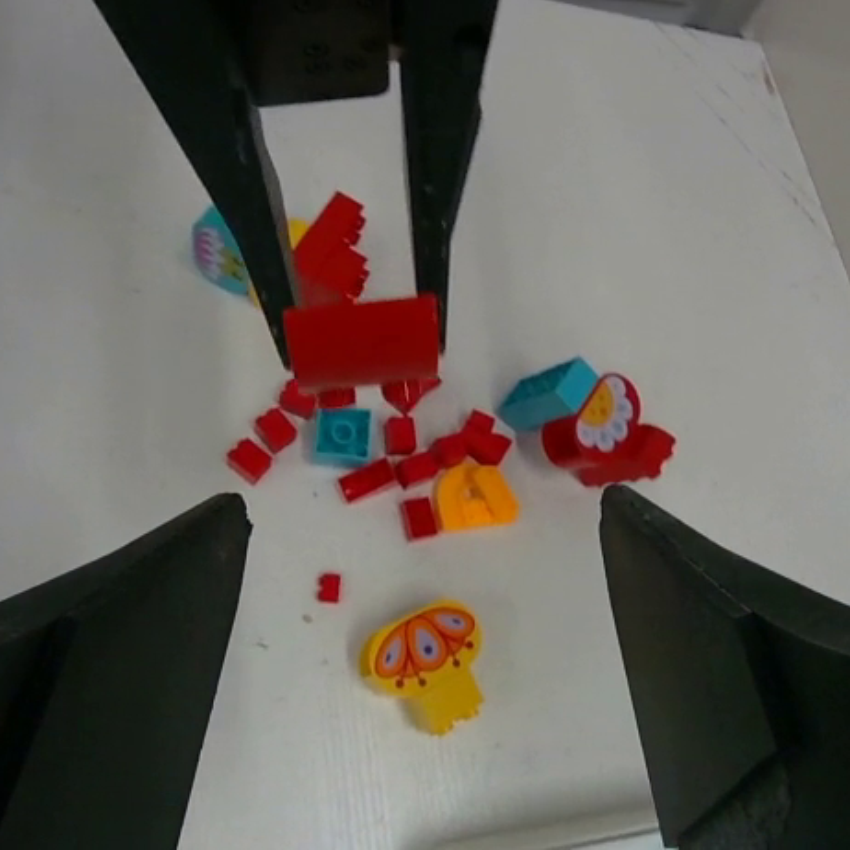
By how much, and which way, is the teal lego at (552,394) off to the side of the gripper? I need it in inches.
3 inches to the right
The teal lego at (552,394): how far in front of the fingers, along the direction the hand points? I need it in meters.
0.20 meters
